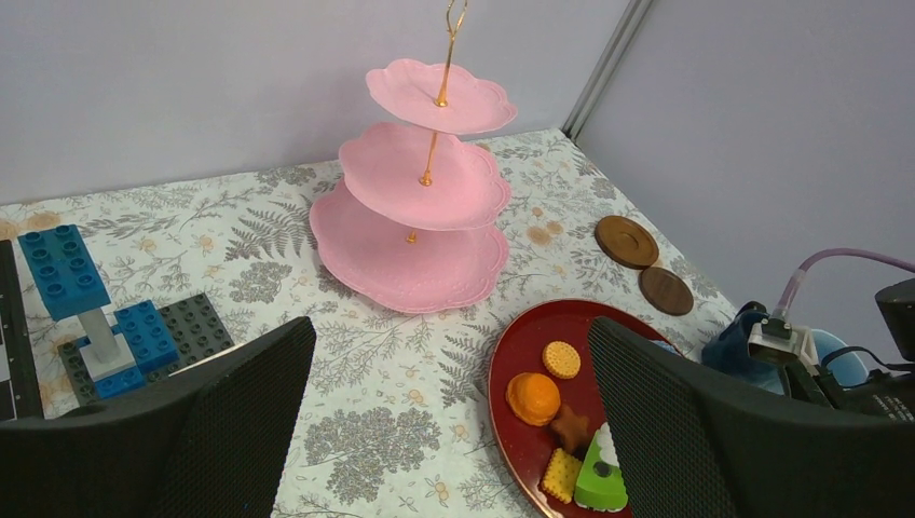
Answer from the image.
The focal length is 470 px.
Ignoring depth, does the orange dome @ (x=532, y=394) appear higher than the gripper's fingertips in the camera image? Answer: no
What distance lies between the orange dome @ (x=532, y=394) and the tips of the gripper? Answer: 15.0 in
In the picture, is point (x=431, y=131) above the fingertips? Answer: yes
